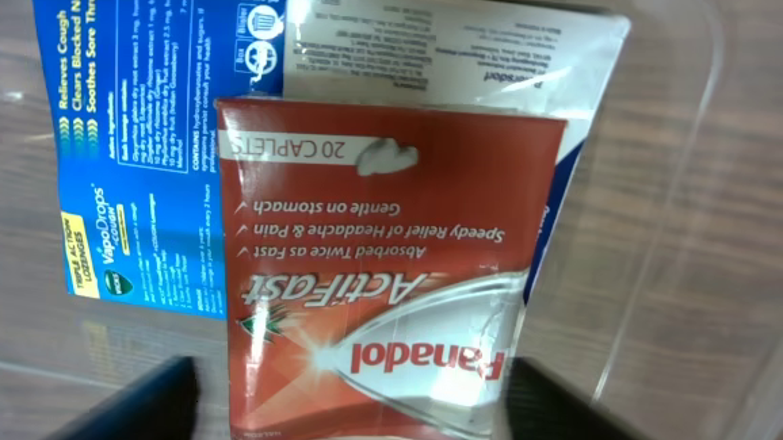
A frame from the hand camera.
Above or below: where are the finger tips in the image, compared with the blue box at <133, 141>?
below

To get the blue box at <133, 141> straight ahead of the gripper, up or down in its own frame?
up

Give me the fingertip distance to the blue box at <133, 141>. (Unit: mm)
approximately 99mm

